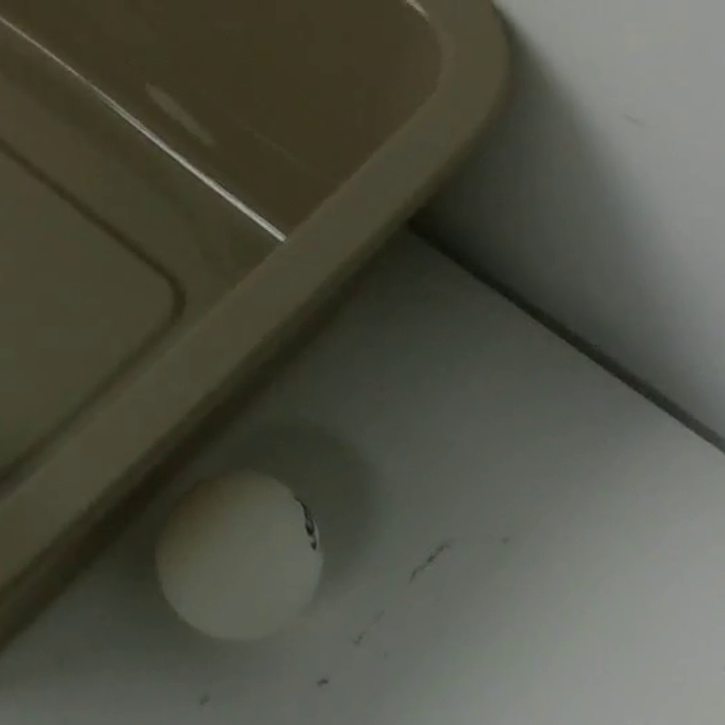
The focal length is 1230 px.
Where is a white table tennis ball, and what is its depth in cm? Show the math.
Location: (240, 546)
Opposite edges: (179, 616), (296, 500)
Size in pixels = √((296 - 179)² + (616 - 500)²) = 165 px
Physical size ≈ 3.9 cm
Depth = focal length × physical size / size in pixels = 1230 × 3.9 / 165 = 29.1 cm
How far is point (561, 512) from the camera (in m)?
0.33
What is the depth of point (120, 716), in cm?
30.8
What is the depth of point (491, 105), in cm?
27.1
